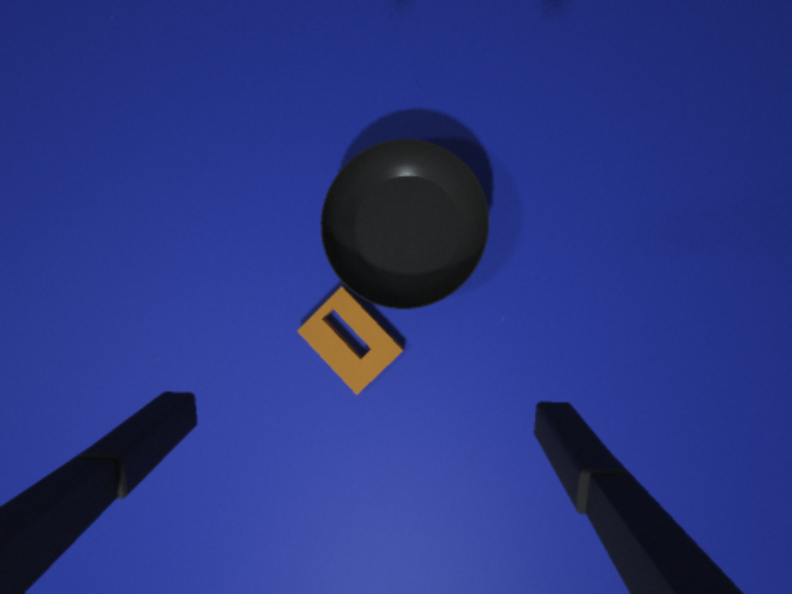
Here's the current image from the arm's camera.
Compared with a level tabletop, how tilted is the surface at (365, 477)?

approx. 0 deg

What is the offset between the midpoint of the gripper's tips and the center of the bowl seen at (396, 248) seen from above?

approx. 7.0 centimeters

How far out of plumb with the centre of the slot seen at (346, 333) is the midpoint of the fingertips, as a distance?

approx. 5.4 centimeters

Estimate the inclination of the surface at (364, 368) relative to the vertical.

approx. 90 deg

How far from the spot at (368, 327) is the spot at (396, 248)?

approx. 6.0 centimeters

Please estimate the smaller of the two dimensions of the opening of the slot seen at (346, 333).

approx. 1.1 centimeters

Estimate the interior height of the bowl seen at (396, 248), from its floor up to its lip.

approx. 2.3 centimeters

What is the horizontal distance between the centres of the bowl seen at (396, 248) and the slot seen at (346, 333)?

approx. 8.6 centimeters

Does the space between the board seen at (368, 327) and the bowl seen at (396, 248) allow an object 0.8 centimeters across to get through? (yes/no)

yes

